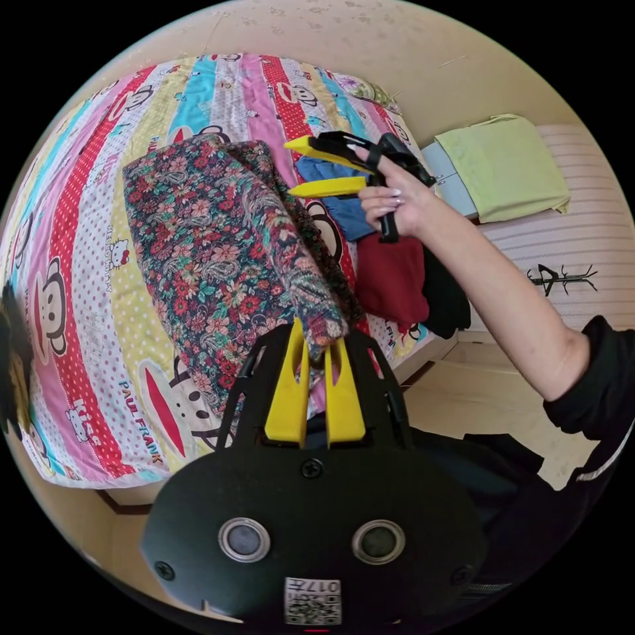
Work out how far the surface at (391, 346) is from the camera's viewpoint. 45.2 cm
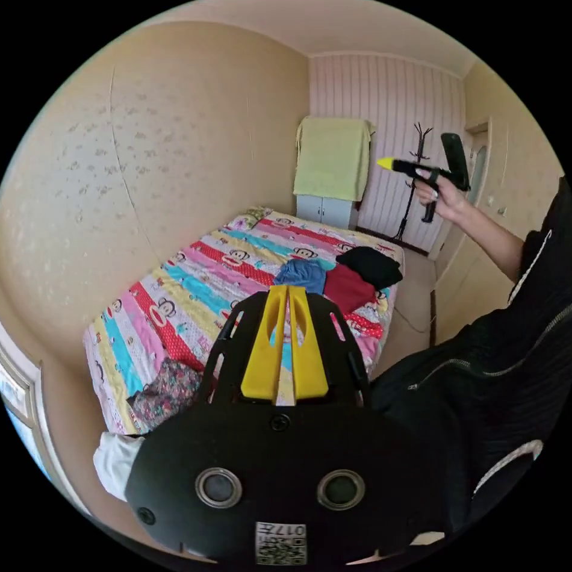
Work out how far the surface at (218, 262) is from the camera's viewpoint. 103.6 cm
